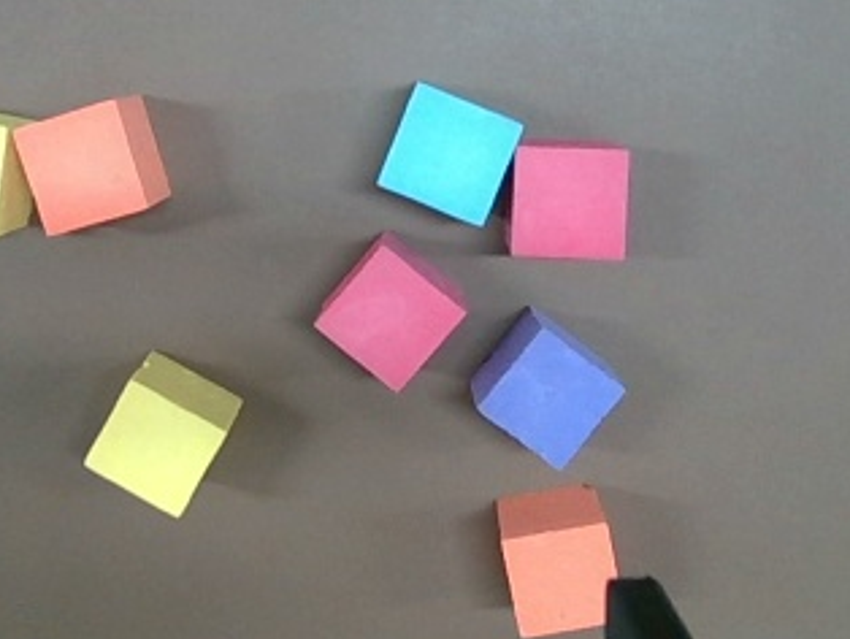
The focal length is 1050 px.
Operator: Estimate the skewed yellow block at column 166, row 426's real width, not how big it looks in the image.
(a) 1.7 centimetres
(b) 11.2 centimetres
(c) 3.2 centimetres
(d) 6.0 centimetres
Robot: d
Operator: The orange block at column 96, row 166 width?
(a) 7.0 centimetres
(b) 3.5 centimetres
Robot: a
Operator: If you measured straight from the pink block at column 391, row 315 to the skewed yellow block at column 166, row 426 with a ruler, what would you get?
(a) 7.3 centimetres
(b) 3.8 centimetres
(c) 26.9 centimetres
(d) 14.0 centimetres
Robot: d
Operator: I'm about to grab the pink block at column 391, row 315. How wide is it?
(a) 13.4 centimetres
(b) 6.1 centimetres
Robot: b
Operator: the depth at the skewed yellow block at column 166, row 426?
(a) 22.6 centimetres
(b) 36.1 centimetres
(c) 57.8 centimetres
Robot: c
